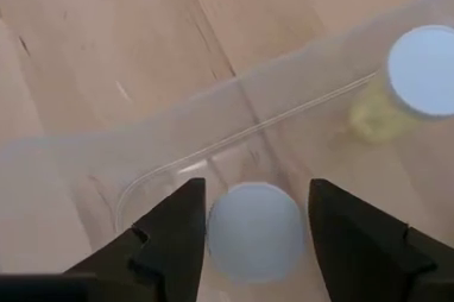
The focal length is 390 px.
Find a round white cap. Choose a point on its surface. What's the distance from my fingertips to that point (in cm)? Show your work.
Where the fingertips would meet: at (265, 192), depth ~ 10.9 cm
Round white cap: at (256, 230), depth ~ 9.3 cm
Forward = object depth - fingertip depth = 9.3 - 10.9 = -1.6 cm
Right of the fingertips ~ -0.4 cm
Down from the fingertips ~ 0.6 cm
Distance = sqrt(forward**2 + right**2 + down**2) = sqrt((-1.6)**2 + (-0.4)**2 + 0.6**2) = 1.8 cm
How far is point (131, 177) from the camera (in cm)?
17.2
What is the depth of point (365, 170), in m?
0.16
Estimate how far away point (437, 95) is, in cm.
10.0
